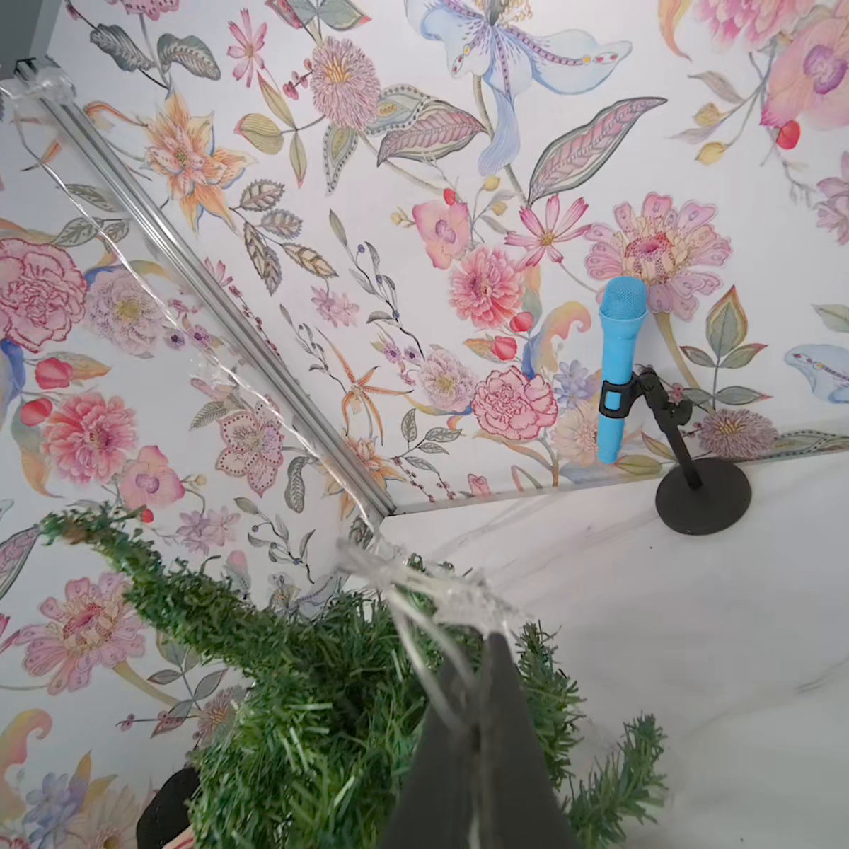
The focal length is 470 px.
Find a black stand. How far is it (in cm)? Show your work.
Pixel: (705, 487)
Opposite edges: (634, 376), (721, 529)
Span in pixels = √((721 − 634)² + (529 − 376)²) = 176 px
True span ≈ 20.1 cm
Distance from the camera = focal length × true span ÷ span in pixels = 470 × 20.1 ÷ 176 = 53.7 cm
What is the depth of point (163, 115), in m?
0.700
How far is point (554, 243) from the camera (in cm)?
57.1
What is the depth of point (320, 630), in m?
0.250
